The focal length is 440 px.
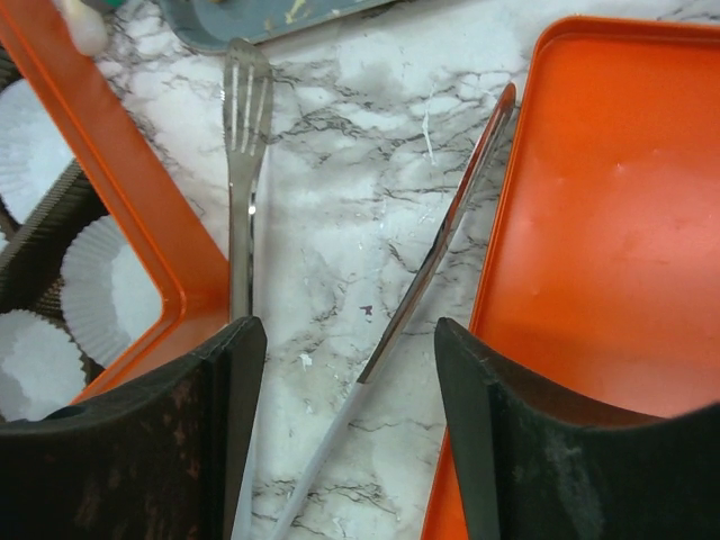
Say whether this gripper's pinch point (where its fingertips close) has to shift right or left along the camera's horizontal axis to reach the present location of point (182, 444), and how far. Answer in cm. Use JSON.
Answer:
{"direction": "left", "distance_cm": 3.2}

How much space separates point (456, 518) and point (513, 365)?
0.156 m

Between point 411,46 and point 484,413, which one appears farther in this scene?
point 411,46

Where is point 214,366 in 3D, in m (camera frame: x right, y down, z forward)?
(-0.037, 0.023, 0.110)

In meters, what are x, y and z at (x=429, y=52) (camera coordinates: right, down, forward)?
(0.033, -0.110, 0.217)

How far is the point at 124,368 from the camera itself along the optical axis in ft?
0.732

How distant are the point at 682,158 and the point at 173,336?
246mm

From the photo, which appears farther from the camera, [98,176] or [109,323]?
[109,323]

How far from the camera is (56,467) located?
5.4 cm

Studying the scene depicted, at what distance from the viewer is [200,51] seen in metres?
0.255

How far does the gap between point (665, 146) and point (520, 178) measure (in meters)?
0.059

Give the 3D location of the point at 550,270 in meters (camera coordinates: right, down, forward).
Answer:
(0.085, -0.001, 0.200)

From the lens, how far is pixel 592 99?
0.192 meters

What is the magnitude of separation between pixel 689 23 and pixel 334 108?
161 mm

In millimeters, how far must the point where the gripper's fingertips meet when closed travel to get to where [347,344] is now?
90

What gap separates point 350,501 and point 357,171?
0.178 metres

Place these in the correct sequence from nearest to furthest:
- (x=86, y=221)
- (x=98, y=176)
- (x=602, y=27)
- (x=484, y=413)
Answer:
(x=484, y=413)
(x=602, y=27)
(x=98, y=176)
(x=86, y=221)

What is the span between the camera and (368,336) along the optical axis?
23.3cm

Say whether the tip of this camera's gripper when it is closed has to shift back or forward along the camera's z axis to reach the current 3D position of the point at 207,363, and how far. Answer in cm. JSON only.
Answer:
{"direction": "back", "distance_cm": 4.2}

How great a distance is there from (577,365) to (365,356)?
0.336 feet

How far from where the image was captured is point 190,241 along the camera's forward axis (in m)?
0.244

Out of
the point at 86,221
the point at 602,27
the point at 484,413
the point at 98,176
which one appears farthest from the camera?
the point at 86,221

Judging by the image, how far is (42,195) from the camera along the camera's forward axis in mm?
302

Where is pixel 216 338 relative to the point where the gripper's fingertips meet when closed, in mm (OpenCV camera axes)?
(-37, -1, -22)

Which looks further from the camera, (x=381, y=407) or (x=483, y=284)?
(x=381, y=407)

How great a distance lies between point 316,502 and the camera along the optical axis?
24.7cm

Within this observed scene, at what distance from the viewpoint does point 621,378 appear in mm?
192
